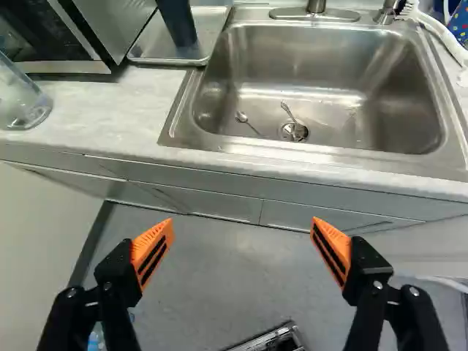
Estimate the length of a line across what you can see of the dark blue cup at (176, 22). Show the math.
Actual size ≈ 6.9 cm
Edges: (166, 25), (192, 18)
Apparent size = √((192 - 166)² + (25 - 18)²) = 27 px
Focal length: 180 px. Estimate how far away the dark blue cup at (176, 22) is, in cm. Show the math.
Distance from the camera = focal length · actual size / apparent size = 180 · 6.9 / 27 = 46.0 cm
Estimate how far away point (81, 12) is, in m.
0.323
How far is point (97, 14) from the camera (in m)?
0.355
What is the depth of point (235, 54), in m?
0.565
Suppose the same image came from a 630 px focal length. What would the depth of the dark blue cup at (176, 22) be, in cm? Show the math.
Distance from the camera = focal length · actual size / apparent size = 630 · 6.9 / 27 = 161.0 cm
